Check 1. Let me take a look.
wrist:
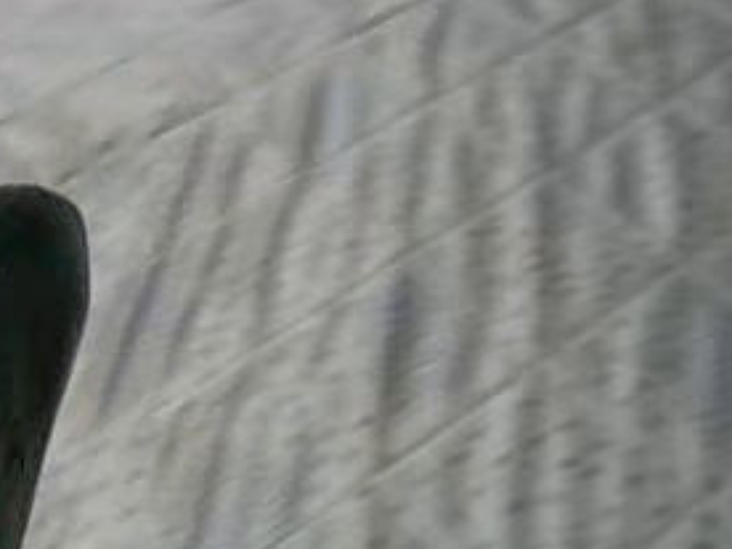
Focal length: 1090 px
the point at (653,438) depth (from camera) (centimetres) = 47
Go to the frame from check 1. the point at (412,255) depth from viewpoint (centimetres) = 56
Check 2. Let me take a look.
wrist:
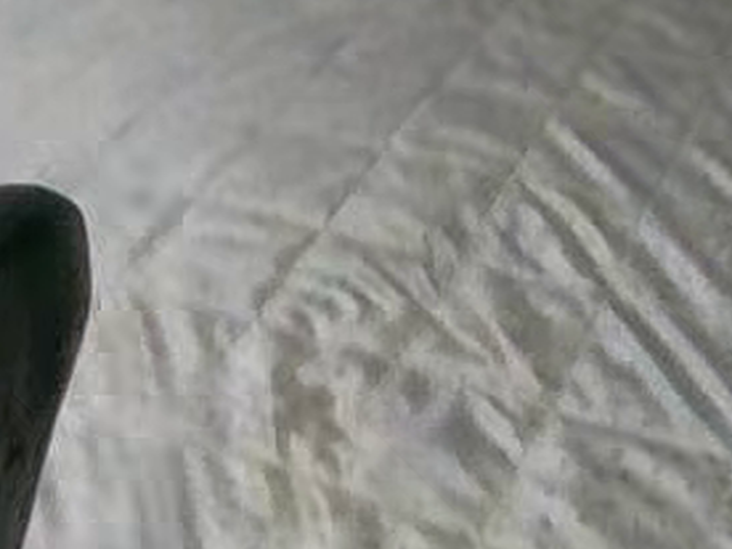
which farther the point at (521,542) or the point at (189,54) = point at (189,54)
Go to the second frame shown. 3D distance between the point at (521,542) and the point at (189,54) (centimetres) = 51
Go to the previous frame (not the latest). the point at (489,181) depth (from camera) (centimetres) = 60
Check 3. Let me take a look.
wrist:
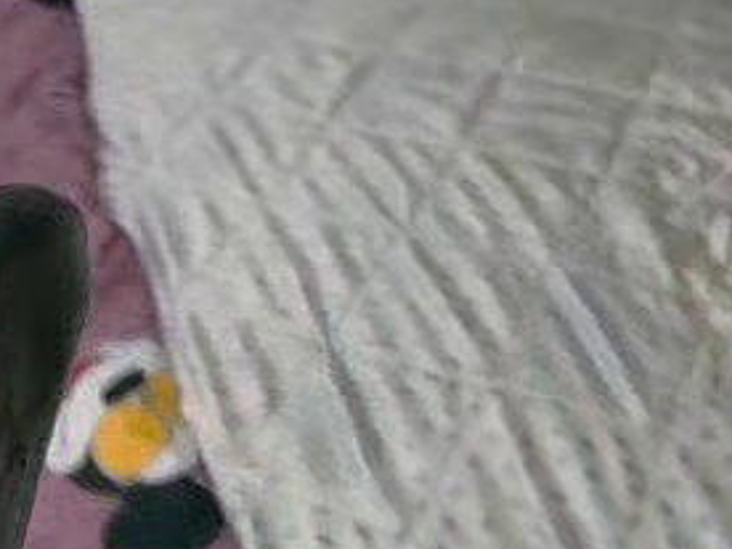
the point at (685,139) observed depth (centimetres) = 70
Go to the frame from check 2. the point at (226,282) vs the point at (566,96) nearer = point at (226,282)
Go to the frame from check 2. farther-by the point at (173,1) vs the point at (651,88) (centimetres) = 15
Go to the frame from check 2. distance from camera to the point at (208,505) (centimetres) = 55
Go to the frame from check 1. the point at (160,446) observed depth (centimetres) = 51
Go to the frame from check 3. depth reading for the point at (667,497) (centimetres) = 51
